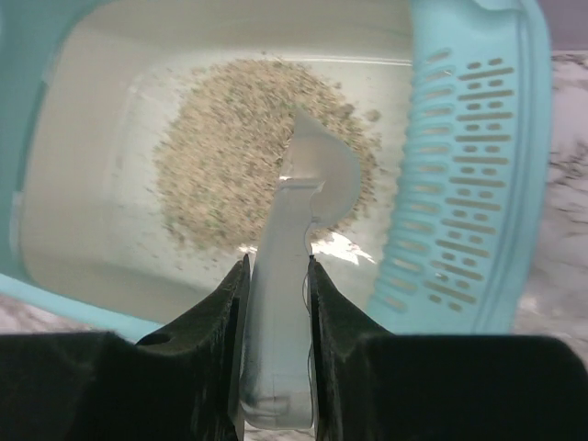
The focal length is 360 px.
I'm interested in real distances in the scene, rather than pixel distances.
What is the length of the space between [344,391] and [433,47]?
10.23 inches

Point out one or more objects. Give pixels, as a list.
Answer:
- clear plastic scoop (294, 249)

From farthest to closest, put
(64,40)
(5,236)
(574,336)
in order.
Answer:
(64,40) → (5,236) → (574,336)

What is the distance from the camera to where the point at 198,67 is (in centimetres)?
42.7

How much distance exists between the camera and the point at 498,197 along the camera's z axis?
0.219 meters

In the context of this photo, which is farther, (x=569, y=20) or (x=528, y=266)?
(x=569, y=20)

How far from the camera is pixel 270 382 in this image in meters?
0.107

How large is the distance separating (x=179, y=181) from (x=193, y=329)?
1.182ft

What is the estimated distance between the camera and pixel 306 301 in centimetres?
12.5

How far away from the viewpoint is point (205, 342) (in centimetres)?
7.1

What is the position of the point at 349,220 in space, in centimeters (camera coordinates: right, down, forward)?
(5.1, -0.2, 34.8)

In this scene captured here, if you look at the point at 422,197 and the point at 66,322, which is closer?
the point at 422,197

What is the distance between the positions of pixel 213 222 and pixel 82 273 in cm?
16.3

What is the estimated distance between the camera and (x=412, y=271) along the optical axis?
23.4cm

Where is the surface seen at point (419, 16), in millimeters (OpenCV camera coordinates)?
(88, -147, 255)

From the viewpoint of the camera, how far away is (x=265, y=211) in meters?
0.363

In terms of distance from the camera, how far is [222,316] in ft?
0.295

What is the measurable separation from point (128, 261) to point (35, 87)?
0.208m
